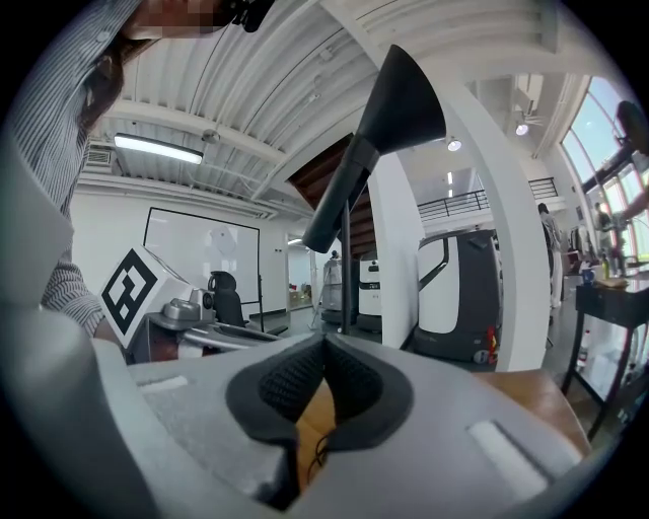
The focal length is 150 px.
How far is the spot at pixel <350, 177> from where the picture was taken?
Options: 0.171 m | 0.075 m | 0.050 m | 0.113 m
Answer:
0.171 m
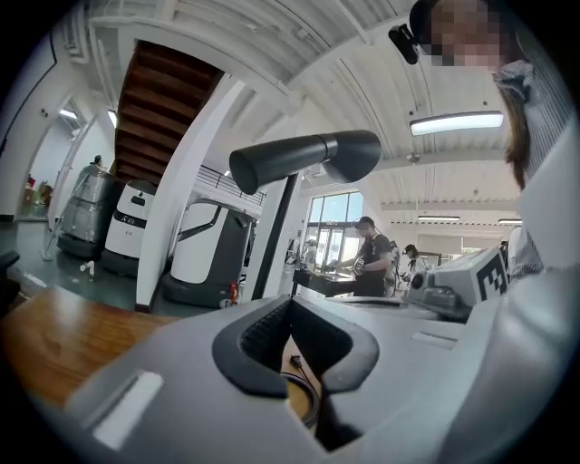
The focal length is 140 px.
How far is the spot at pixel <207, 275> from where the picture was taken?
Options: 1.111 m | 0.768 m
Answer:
1.111 m
